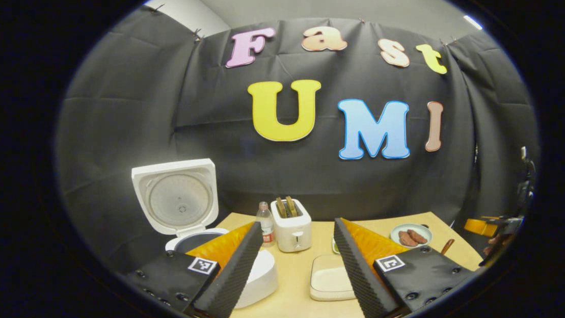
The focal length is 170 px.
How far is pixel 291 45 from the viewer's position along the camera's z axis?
2.198 ft

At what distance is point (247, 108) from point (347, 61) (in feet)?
1.908

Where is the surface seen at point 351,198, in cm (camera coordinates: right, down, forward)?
(34.6, 23.2, 75.5)

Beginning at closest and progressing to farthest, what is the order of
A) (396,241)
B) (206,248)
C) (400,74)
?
(206,248)
(396,241)
(400,74)

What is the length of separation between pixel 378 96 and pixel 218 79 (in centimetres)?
85.5

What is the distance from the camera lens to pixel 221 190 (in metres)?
0.863

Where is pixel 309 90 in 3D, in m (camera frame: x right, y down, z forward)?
(0.122, -0.368, 0.699)

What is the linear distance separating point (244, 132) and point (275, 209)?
0.435 metres

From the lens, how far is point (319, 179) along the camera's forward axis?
2.506ft

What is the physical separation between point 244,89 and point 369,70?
65.5 cm

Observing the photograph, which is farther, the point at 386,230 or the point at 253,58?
the point at 253,58

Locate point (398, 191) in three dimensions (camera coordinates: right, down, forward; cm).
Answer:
(61.5, 20.9, 69.4)

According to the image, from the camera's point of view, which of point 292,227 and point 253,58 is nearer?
point 292,227

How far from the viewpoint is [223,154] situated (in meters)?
0.815

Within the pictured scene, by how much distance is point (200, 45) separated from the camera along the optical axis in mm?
744

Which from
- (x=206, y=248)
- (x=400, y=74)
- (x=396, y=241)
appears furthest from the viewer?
(x=400, y=74)

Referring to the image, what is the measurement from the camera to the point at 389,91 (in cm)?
61.9

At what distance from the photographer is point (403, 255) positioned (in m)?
0.057

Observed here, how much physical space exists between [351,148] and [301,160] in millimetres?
248

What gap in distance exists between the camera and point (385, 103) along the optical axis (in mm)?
637

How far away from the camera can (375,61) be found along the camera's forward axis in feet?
1.984

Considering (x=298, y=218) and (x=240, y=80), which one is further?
(x=240, y=80)

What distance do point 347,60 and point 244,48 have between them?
0.580 m
